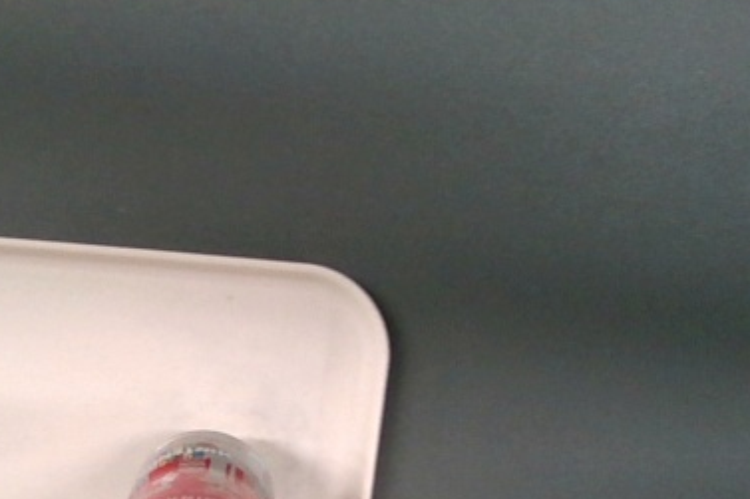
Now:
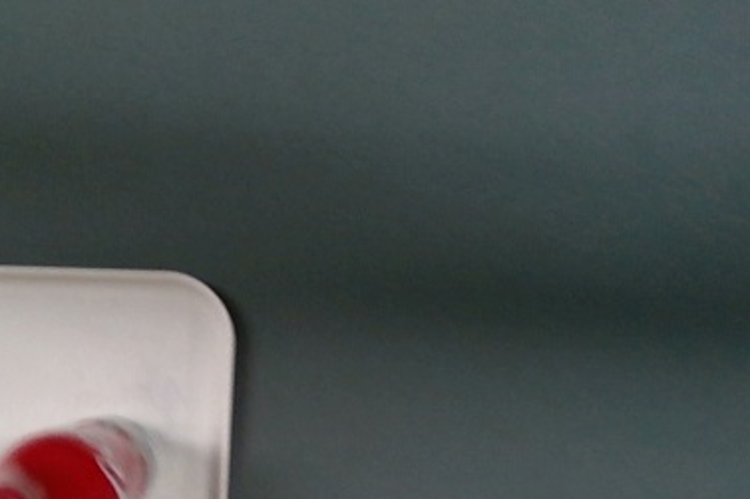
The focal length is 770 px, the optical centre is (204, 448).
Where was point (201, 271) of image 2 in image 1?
[349, 264]
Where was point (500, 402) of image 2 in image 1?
[741, 462]
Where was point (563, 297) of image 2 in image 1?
out of view
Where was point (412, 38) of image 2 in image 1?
out of view
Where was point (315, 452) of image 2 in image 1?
out of view
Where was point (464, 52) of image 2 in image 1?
out of view
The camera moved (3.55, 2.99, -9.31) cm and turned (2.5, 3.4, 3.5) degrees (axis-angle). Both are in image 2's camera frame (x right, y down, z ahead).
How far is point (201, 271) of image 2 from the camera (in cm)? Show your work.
Match in image 1: (349, 264)
Lens distortion: small
With the camera's turn undone = (349, 264) rotated by (-2.5, -3.4, -3.5) degrees = (291, 294)
Shift in x = 291 − 201 = 90 px
Pixels from centre = 291 − 204 = 87 px
Depth = (focal length × move right − pixels from centre × move ahead) / shift = (770 × 3.55 − 87 × (-9.31)) / 90 = (2733.5 − (-809.97)) / 90 = 3543.47 / 90 = 39.4 cm
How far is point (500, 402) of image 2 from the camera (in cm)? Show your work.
Match in image 1: (741, 462)
Lens distortion: small
With the camera's turn undone = (741, 462) rotated by (-2.5, -3.4, -3.5) degrees = (677, 464)
Shift in x = 677 − 500 = 177 px
Pixels from centre = 677 − 204 = 473 px
Depth = (focal length × move right − pixels from centre × move ahead) / shift = (770 × 3.55 − 473 × (-9.31)) / 177 = (2733.5 − (-4403.63)) / 177 = 7137.13 / 177 = 40.3 cm
